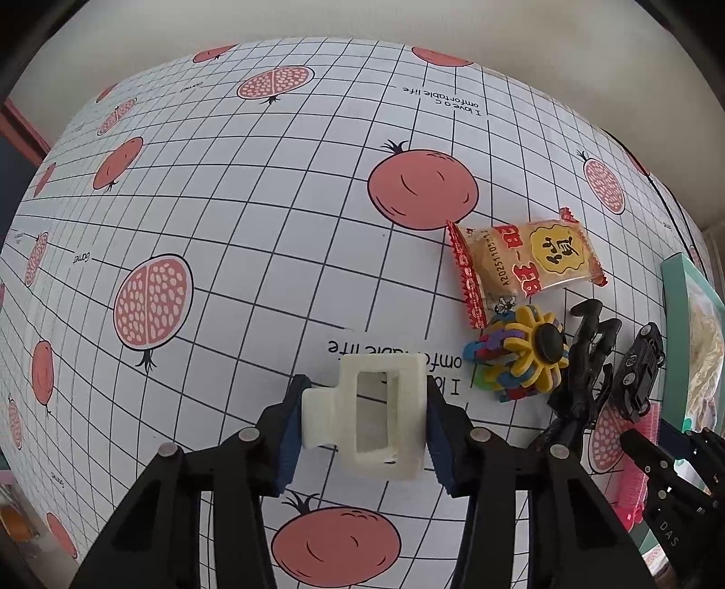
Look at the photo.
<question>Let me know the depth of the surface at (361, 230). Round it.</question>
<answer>0.15 m</answer>
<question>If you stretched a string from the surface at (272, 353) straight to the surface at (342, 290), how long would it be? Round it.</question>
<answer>0.05 m</answer>
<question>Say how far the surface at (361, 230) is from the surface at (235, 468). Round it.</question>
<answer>0.13 m</answer>
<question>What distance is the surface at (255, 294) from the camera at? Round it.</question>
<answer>0.14 m</answer>
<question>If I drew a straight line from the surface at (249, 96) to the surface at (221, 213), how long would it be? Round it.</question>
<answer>0.13 m</answer>
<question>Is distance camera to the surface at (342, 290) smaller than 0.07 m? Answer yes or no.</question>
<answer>no</answer>
